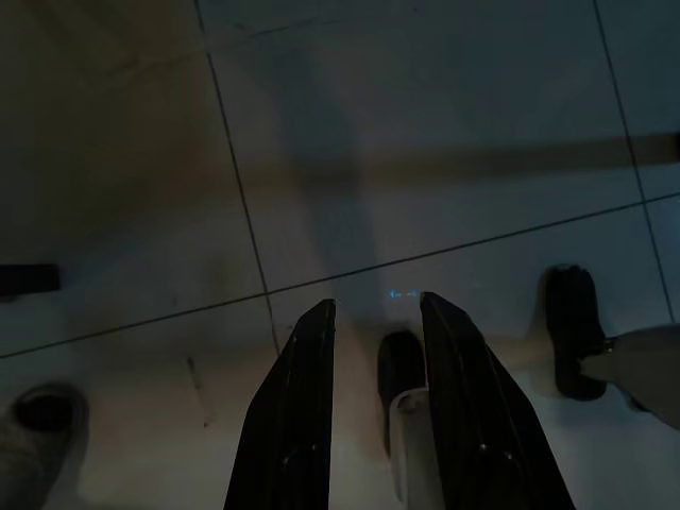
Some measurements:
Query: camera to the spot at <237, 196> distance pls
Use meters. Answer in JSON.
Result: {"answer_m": 0.661}
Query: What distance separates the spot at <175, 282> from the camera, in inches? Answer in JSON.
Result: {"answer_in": 25.8}
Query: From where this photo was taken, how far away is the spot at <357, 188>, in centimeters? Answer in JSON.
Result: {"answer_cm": 65.0}
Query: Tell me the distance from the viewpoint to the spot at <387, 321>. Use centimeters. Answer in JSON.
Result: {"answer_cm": 64.6}
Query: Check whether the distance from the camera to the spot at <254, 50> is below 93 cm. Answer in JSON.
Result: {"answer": true}
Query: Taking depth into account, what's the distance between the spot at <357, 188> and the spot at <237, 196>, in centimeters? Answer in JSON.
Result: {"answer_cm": 18.4}
